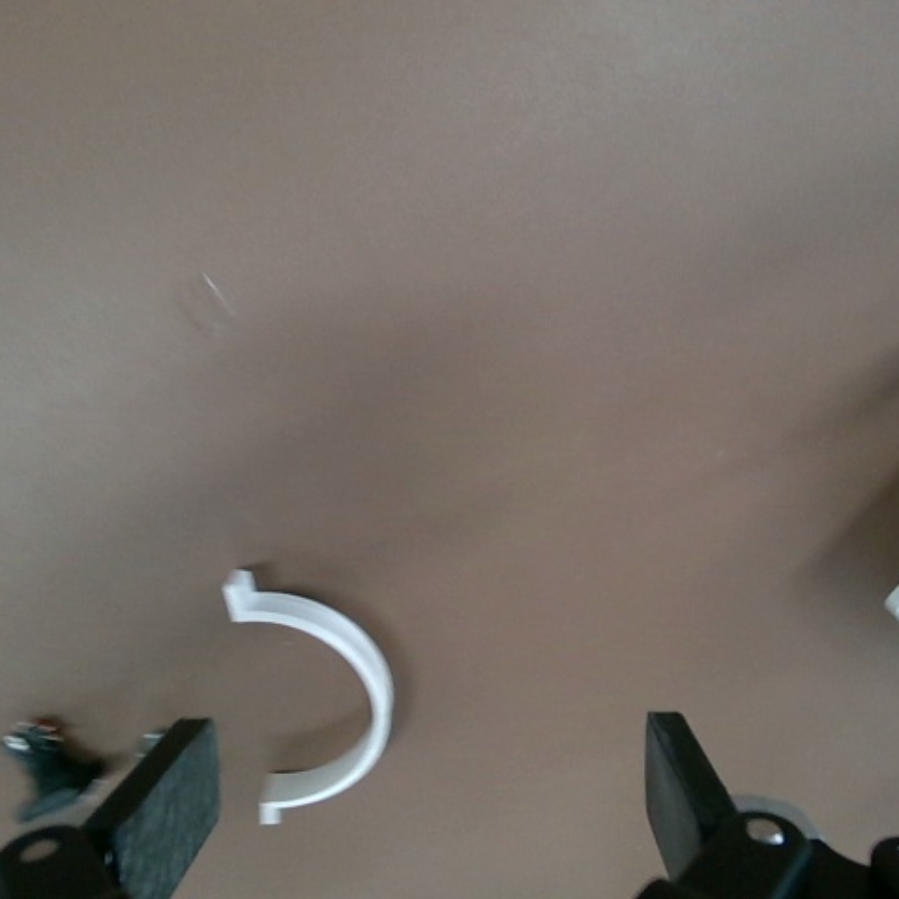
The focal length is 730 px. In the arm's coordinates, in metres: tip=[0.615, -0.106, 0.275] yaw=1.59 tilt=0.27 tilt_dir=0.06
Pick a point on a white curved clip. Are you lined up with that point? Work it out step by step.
White curved clip: pixel (302, 787)
Spot straight below the gripper: (456, 395)
Gap right in the picture ≈ -0.119 m
Gap up in the picture ≈ -0.282 m
Picture right, in the arm's axes = (cos(yaw), sin(yaw)) = (cos(1.59), sin(1.59)) = (-0.019, 1.000)
Picture up, in the arm's axes = (-sin(yaw), cos(yaw)) = (-1.000, -0.019)
Move = gap right * picture right + gap up * picture up = -0.119 * (-0.019, 1.000) + (-0.282) * (-1.000, -0.019) = (0.284, -0.114) m
New position = tip + move = (0.615, -0.106) + (0.284, -0.114) = (0.899, -0.220) m
Length of the move = sqrt(0.284^2 + (-0.114)^2) = 0.306 m
Lined up (within 0.02 m)? 0.306 >= 0.02, so no
